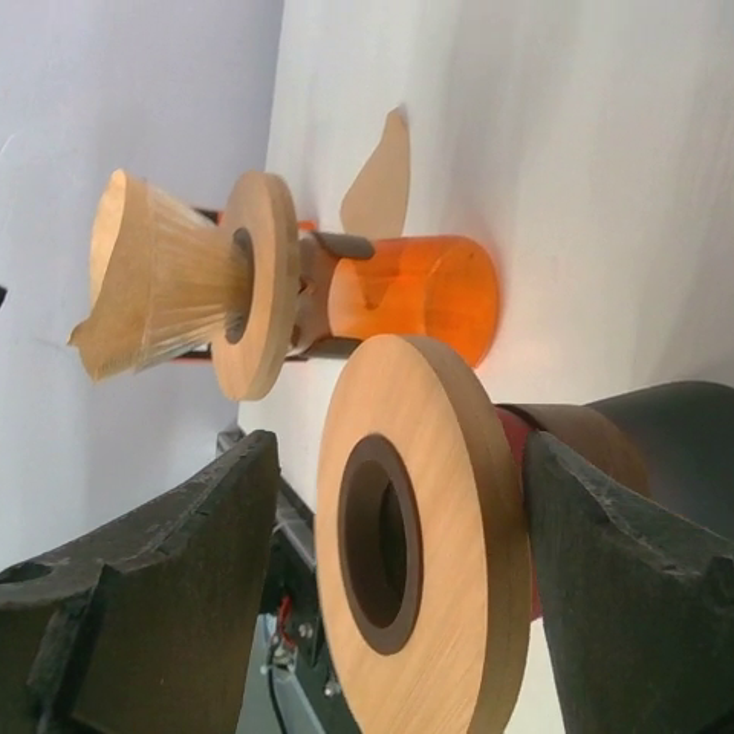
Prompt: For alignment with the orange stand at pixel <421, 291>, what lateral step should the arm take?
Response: Right: 0.4 inches

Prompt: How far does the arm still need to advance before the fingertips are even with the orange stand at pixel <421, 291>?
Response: Approximately 7.2 inches

